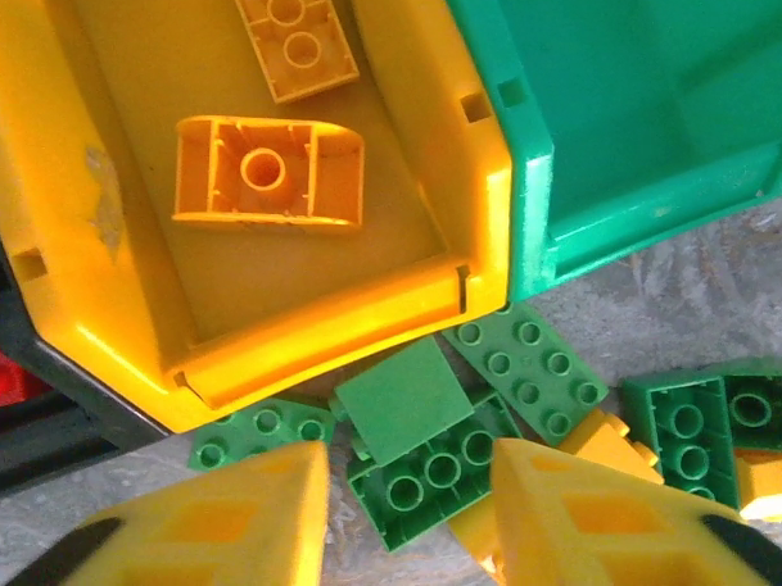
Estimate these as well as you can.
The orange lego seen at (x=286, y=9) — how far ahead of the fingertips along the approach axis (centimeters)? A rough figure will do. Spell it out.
Fourteen centimetres
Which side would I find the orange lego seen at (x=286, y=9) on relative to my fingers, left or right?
Left
